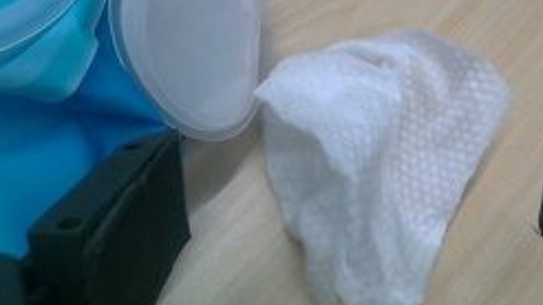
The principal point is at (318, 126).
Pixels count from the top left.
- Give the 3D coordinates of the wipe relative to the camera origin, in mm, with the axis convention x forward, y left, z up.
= (153, -21, 6)
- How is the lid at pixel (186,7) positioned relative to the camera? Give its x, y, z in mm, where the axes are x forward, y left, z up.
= (153, 42, 38)
